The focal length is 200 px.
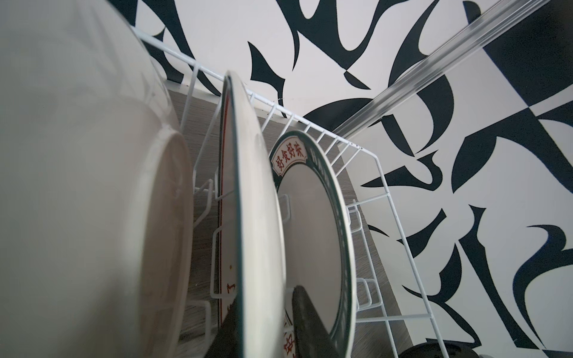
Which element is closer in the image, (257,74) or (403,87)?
(257,74)

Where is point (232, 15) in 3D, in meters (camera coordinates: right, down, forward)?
(-0.055, -0.195, 0.254)

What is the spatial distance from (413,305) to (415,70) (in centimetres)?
47.8

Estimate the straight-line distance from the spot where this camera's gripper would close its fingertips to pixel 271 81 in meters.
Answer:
0.34

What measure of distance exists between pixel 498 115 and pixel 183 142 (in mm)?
519

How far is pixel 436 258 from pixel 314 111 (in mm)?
391

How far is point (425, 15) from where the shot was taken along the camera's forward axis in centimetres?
32.7

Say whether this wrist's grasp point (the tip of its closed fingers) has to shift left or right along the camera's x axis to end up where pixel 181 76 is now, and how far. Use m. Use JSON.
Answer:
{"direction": "left", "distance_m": 0.147}

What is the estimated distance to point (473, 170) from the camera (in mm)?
376

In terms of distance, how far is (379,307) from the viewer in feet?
1.18

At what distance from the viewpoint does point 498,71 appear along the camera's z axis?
35.5 cm

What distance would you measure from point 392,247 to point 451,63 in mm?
384

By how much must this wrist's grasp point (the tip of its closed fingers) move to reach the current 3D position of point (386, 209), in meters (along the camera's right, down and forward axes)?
(0.267, 0.015, 0.397)

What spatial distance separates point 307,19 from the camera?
28.3cm

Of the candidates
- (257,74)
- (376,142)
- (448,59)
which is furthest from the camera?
(376,142)

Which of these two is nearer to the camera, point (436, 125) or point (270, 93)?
point (270, 93)

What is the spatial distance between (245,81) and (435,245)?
483 mm

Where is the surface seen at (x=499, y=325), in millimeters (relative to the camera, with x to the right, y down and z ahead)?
(386, 232, 346)

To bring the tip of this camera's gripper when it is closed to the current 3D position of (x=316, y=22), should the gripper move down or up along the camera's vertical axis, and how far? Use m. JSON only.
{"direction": "up", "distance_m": 0.265}

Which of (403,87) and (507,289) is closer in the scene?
(507,289)

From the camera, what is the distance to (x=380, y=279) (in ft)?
1.31

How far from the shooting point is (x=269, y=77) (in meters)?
0.35

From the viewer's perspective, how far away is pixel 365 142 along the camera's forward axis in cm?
53.8

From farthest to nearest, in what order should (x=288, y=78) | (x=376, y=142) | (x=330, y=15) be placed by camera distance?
(x=376, y=142), (x=288, y=78), (x=330, y=15)

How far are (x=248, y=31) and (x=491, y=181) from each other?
1.547 feet

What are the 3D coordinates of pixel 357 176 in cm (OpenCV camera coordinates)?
(22.5, -1.2, 55.1)

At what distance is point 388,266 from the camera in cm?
48.3
